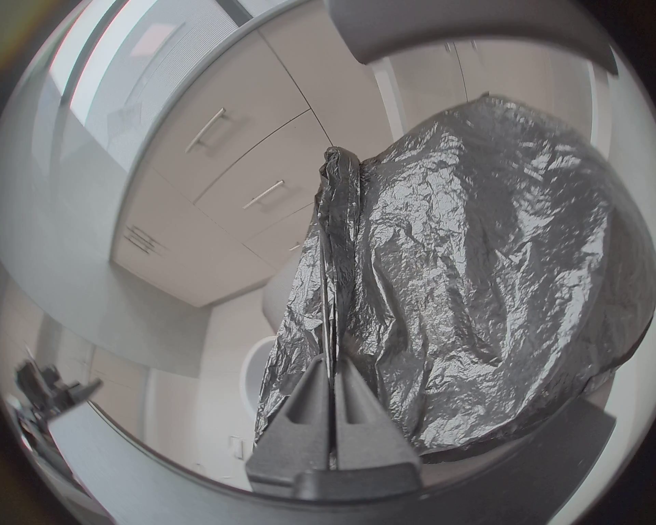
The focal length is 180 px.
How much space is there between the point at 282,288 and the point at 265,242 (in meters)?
0.465

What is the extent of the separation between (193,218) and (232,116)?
1.201ft

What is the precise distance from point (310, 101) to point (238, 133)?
0.183 m

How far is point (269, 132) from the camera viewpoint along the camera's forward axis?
0.348m

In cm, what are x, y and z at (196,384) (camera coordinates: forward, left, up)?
(81.6, 82.5, -76.4)

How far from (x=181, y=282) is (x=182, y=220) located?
1.580ft

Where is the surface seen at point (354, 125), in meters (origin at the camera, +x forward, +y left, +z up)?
(0.351, -0.062, 0.322)

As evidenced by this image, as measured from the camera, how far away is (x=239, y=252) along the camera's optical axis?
661mm

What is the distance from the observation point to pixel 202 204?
474 mm

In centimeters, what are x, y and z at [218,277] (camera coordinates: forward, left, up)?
(78.3, 53.3, -6.9)

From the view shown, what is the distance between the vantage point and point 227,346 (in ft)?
2.865

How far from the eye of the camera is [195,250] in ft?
2.059

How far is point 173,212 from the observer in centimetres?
47.6

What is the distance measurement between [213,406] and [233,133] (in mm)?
1211

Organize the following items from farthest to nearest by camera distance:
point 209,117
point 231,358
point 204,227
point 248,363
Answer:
point 231,358, point 204,227, point 248,363, point 209,117

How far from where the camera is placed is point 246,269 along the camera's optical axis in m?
0.754

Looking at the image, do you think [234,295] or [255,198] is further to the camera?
[234,295]

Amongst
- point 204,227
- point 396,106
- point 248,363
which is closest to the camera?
point 396,106

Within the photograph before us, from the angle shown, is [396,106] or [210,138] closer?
[396,106]

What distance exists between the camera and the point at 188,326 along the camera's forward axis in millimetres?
944

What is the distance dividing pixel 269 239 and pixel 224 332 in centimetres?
73.2

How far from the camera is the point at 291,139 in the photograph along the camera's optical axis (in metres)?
0.370

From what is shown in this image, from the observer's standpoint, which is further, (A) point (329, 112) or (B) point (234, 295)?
(B) point (234, 295)
